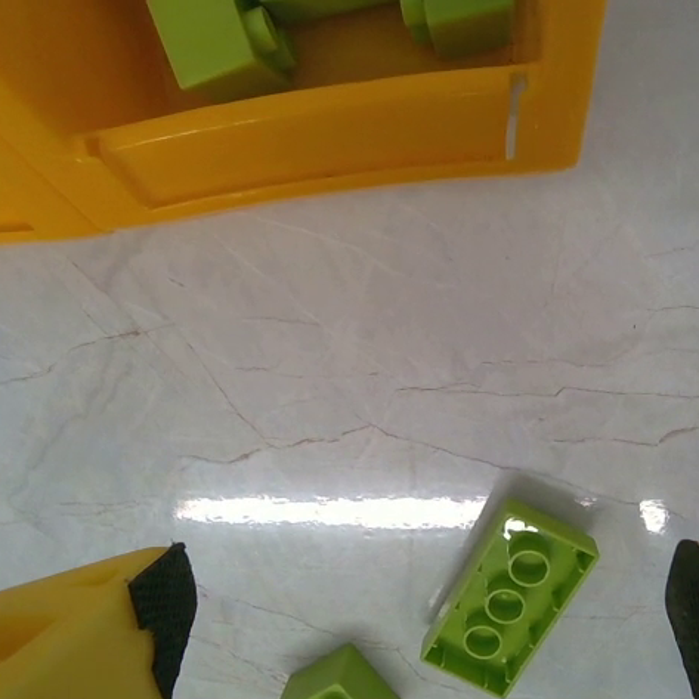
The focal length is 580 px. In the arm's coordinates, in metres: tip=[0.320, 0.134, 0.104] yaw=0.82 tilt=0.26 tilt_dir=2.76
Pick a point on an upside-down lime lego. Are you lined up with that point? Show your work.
Upside-down lime lego: pixel (512, 599)
Where the gripper would land: (456, 406)
Gap right in the picture: about 0.018 m
Gap up in the picture: about -0.064 m
Picture right, in the arm's axes = (cos(yaw), sin(yaw)) = (cos(0.82), sin(0.82)) = (0.682, 0.731)
Picture up, in the arm's axes = (-sin(yaw), cos(yaw)) = (-0.731, 0.682)
Move = gap right * picture right + gap up * picture up = 0.018 * (0.682, 0.731) + (-0.064) * (-0.731, 0.682) = (0.059, -0.030) m
Goal = tip + move = (0.320, 0.134) + (0.059, -0.030) = (0.379, 0.104) m
Distance to move = sqrt(0.059^2 + (-0.030)^2) = 0.066 m
Lined up (within 0.02 m)? 0.066 >= 0.02, so no
